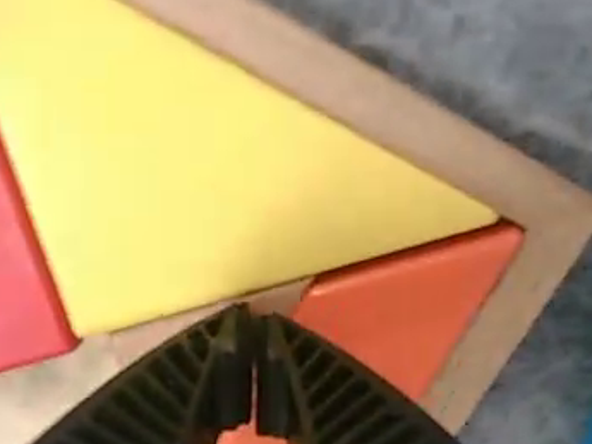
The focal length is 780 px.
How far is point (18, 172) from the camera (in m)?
0.118
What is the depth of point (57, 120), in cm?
11.6
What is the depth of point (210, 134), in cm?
11.6
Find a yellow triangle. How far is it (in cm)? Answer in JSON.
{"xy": [184, 187], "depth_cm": 11.8}
